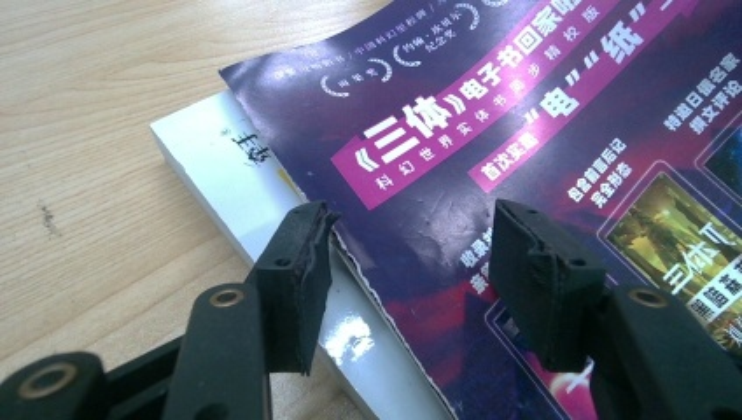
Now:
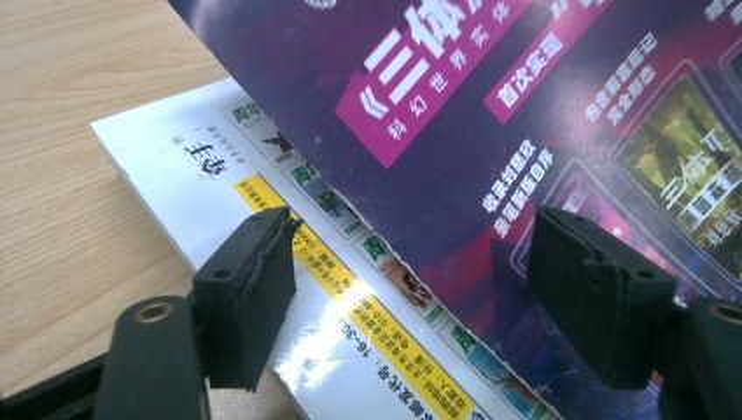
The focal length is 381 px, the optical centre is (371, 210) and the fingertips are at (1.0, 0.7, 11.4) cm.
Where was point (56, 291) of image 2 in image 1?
[113, 266]
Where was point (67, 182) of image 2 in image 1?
[118, 166]
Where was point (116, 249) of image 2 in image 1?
[165, 229]
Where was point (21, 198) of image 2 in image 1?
[78, 181]
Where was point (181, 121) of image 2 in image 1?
[228, 114]
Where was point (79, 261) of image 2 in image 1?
[132, 240]
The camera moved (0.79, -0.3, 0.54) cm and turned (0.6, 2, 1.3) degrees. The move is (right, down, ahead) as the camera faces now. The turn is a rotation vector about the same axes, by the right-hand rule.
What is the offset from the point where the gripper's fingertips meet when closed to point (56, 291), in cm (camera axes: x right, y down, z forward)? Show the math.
Match in image 1: (113, 266)
Lens distortion: small
Corrected for the turn = (113, 266) rotated by (-0.6, -2, -1.3) degrees = (94, 278)
Shift in x = 94 - 56 = 38 px
Pixels from centre = 94 - 371 = -277 px
Depth = (focal length * move right - pixels from centre * move ahead) / shift = (381 * 0.79 - (-277) * 0.54) / 38 = (300.99 - (-149.58)) / 38 = 450.57 / 38 = 11.9 cm
Right of the camera = (x - centre x) * depth / focal length = (56 - 371) * 11.9 / 381 = -9.8 cm
Down from the camera = (y - centre y) * depth / focal length = (291 - 210) * 11.9 / 381 = 2.5 cm
Offset = (right, down, depth) - fingertips = (-9.8, 2.5, 11.9) - (1.0, 0.7, 11.4) = (-10.8, 1.8, 0.5) cm
Would the fingertips close on that exact spot? no
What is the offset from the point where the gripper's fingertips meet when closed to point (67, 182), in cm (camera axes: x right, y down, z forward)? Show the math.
Match in image 1: (118, 166)
Lens distortion: small
Corrected for the turn = (118, 166) rotated by (-0.6, -2, -1.3) degrees = (98, 175)
Shift in x = 98 - 67 = 31 px
Pixels from centre = 98 - 371 = -273 px
Depth = (focal length * move right - pixels from centre * move ahead) / shift = (381 * 0.79 - (-273) * 0.54) / 31 = (300.99 - (-147.42)) / 31 = 448.41 / 31 = 14.5 cm
Right of the camera = (x - centre x) * depth / focal length = (67 - 371) * 14.5 / 381 = -11.6 cm
Down from the camera = (y - centre y) * depth / focal length = (182 - 210) * 14.5 / 381 = -1.1 cm
Offset = (right, down, depth) - fingertips = (-11.6, -1.1, 14.5) - (1.0, 0.7, 11.4) = (-12.6, -1.8, 3.1) cm
Would the fingertips close on that exact spot? no
